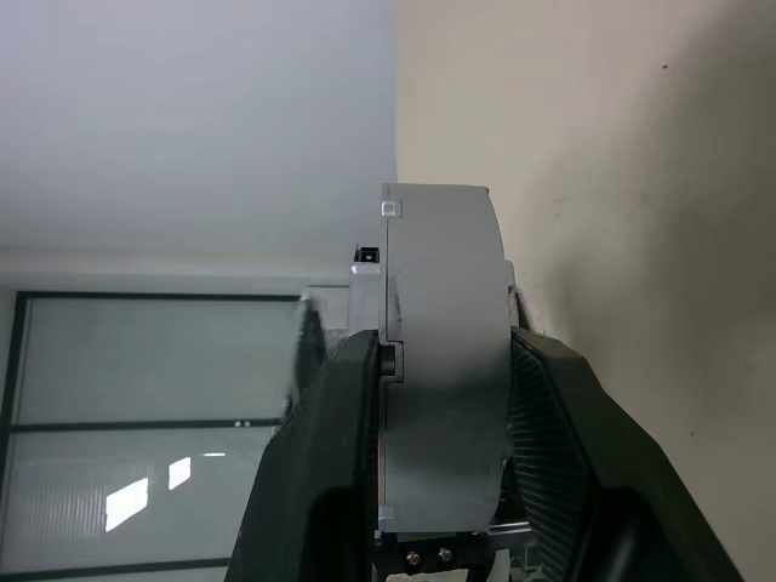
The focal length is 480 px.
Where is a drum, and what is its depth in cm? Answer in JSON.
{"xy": [443, 341], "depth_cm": 8.7}
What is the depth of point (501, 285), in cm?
9.2
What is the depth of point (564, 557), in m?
0.07
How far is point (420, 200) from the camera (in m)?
0.11
